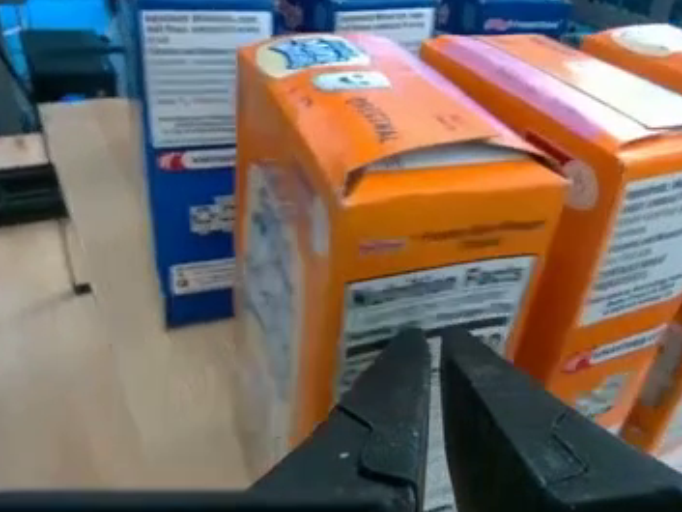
Along the viewing direction, how far away is the surface at (205,118)? No need to be exact. Tell me briefly.
Roughly 0.20 m.
farther from camera: the surface at (182,29) or the surface at (561,269)? Tell me briefly.
It's the surface at (182,29).
How far does the camera sit from the surface at (634,56)? No need to be exact. Tell me briefly.
Somewhere near 0.17 m.
